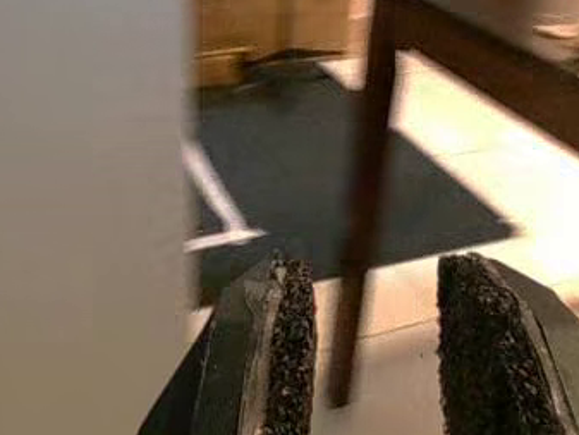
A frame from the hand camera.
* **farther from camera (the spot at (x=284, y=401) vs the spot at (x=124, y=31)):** The spot at (x=124, y=31)
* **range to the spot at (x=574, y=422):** 72mm
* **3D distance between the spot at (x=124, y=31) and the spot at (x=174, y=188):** 133mm
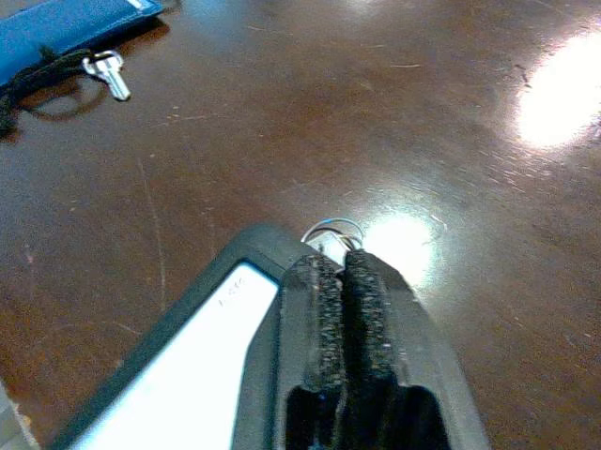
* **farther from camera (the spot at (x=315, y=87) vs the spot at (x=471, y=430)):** The spot at (x=315, y=87)
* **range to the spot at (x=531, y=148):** 148mm
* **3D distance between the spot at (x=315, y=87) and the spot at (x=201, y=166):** 68mm
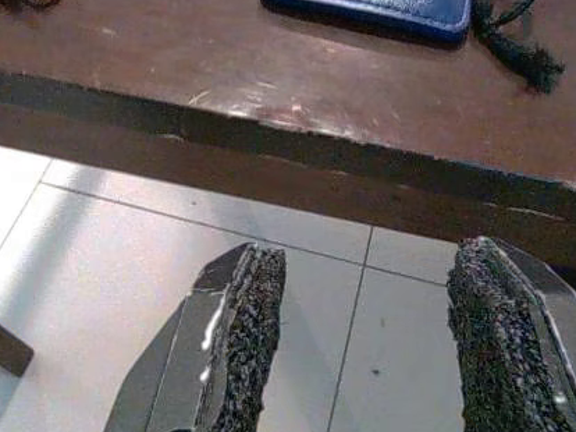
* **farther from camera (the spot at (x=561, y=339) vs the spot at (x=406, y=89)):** The spot at (x=406, y=89)
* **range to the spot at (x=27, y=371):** 814mm
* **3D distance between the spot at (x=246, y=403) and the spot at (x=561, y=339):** 43mm
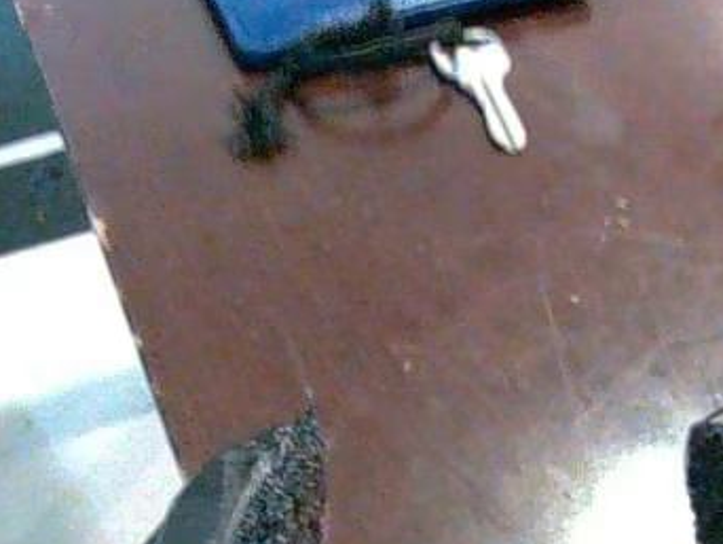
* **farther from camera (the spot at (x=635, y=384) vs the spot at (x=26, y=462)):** The spot at (x=26, y=462)
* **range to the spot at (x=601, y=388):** 152mm
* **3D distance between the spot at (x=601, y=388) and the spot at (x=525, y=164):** 68mm
